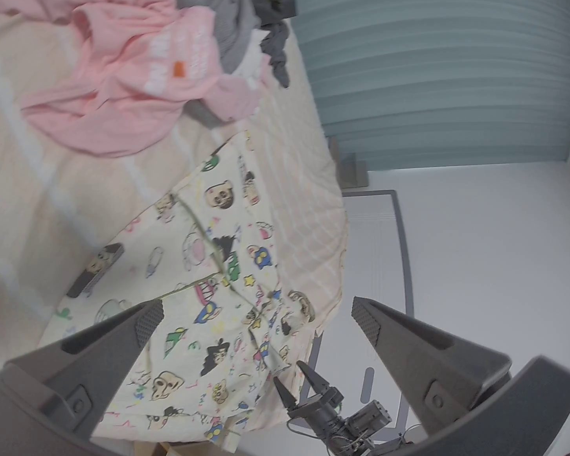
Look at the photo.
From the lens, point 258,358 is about 38 centimetres away.
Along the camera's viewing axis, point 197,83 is 16 centimetres out.
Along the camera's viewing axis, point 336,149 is 162 centimetres out.
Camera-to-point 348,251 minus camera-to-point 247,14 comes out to 104 centimetres.
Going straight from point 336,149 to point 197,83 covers 163 centimetres.
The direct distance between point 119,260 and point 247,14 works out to 34 centimetres.
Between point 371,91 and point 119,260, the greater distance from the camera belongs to point 371,91.
